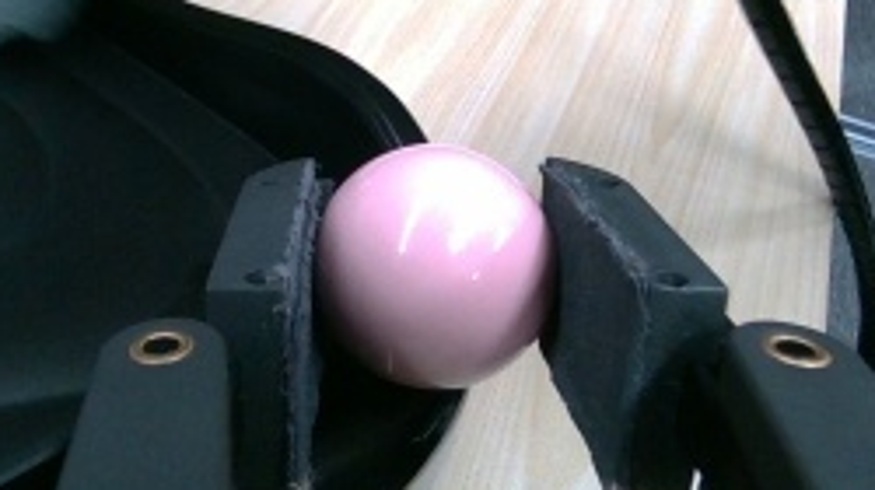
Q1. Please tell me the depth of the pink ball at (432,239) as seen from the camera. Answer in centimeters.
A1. About 9.1 cm.

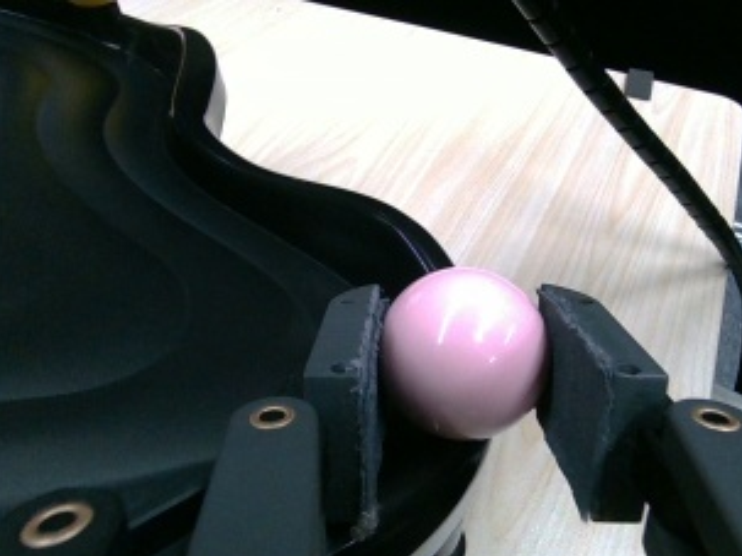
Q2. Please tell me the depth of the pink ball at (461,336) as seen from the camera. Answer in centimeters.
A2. About 8.9 cm.

